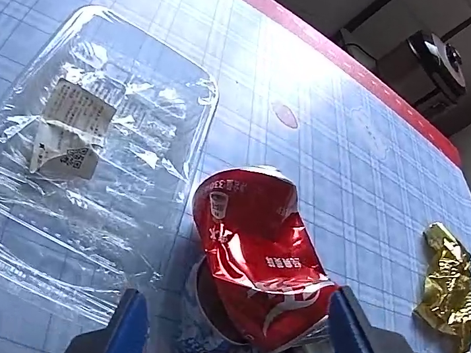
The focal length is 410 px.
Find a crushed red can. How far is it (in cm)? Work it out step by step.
Pixel: (263, 264)
Edge pixels: (228, 170), (296, 339)
Apparent span = √((296 - 228)² + (339 - 170)²) = 182 px
True span ≈ 9.0 cm
Depth = focal length · true span / apparent span = 410 · 9.0 / 182 = 20.3 cm
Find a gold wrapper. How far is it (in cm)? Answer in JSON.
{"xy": [446, 309], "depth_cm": 36.1}
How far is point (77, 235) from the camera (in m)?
0.194
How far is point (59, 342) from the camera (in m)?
0.168
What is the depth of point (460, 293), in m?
0.380
